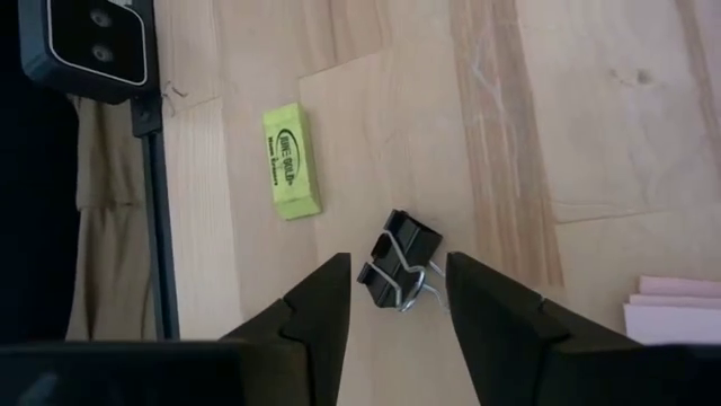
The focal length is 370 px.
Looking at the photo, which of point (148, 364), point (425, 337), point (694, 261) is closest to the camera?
point (148, 364)

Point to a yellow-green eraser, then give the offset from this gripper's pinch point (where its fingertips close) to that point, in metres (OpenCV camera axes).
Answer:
(291,160), offset (-0.041, -0.037, 0.049)

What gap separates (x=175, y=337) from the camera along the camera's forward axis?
0.635 ft

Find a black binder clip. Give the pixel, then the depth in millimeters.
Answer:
[398,259], 135 millimeters

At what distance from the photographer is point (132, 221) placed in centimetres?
46.5

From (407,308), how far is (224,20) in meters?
0.17

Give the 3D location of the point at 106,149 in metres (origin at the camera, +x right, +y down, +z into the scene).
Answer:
(-0.328, -0.070, 0.462)

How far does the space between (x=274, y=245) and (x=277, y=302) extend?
97mm

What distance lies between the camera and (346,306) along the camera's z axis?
93 millimetres

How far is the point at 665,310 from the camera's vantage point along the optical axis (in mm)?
108

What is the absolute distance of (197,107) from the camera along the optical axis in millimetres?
189

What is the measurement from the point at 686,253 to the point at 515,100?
70mm

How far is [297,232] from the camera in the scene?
0.535 feet

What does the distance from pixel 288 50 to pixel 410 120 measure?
6.9cm

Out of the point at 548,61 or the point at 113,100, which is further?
the point at 113,100

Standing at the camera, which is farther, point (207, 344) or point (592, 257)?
point (592, 257)

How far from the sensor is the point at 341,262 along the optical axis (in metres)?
0.10

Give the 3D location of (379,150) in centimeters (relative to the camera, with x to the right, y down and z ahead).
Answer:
(0.7, -2.2, 14.8)

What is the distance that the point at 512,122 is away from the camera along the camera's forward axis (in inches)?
5.03
